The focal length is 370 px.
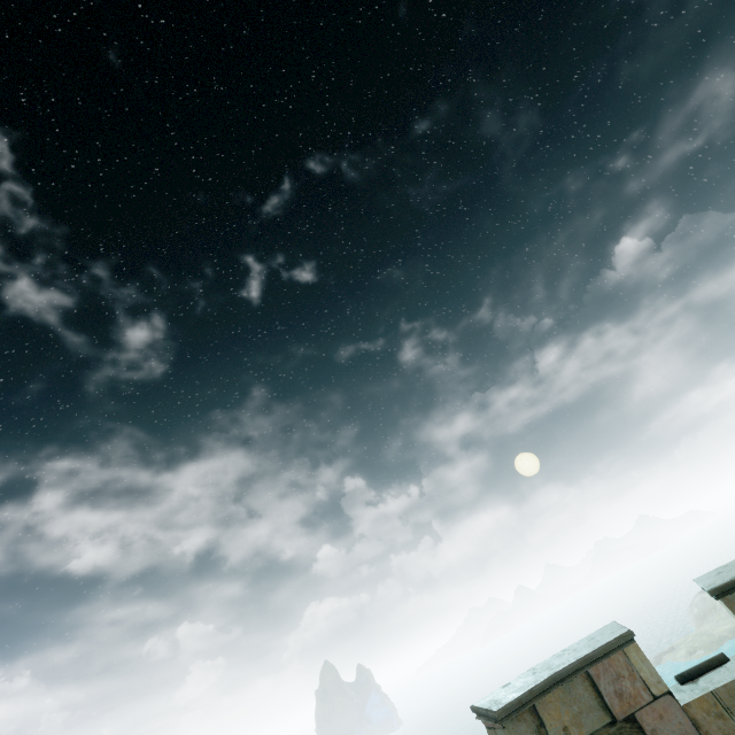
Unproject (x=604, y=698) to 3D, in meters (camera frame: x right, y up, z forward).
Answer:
(3.28, -4.58, 5.08)

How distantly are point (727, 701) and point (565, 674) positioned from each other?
1945mm

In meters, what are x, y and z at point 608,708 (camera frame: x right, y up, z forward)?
(3.29, -4.65, 5.02)

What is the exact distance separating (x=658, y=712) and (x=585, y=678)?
884 millimetres

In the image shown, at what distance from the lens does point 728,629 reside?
219ft

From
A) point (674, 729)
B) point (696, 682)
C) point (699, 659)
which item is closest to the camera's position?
point (674, 729)

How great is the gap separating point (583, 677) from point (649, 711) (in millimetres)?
797

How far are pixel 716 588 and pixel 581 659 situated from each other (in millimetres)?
2163

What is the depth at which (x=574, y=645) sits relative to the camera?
5785 mm

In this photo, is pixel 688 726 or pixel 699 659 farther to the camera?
pixel 699 659

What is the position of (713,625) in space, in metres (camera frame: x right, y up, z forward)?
(69.78, -51.96, 74.06)

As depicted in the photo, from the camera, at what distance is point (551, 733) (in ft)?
15.9

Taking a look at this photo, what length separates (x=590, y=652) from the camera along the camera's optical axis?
5336mm

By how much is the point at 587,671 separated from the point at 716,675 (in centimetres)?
172

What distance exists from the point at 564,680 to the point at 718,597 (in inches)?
98.3

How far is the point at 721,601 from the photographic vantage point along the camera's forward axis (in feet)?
17.2

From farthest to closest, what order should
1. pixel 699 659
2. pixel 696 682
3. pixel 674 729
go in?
pixel 699 659, pixel 696 682, pixel 674 729

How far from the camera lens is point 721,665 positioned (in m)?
5.27

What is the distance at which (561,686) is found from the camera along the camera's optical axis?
5.21m

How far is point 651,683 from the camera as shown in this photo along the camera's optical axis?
5102 mm

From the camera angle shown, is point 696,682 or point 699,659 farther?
point 699,659

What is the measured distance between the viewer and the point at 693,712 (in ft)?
16.0
